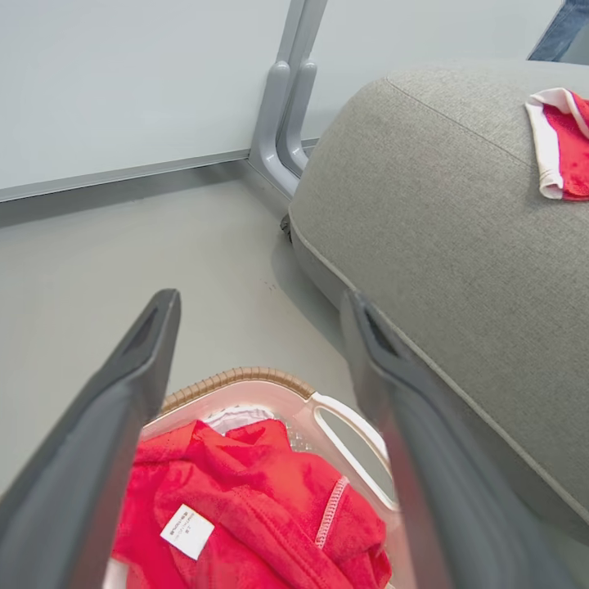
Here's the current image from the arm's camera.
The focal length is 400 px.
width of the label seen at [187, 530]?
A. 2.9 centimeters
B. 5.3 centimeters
A.
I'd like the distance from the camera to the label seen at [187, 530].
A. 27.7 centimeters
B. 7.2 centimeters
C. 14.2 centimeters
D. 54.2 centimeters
A.
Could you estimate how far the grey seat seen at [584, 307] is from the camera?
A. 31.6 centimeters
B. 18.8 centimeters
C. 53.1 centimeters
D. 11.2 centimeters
A.
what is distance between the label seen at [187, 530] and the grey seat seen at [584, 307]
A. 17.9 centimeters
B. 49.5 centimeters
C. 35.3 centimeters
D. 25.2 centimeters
C.
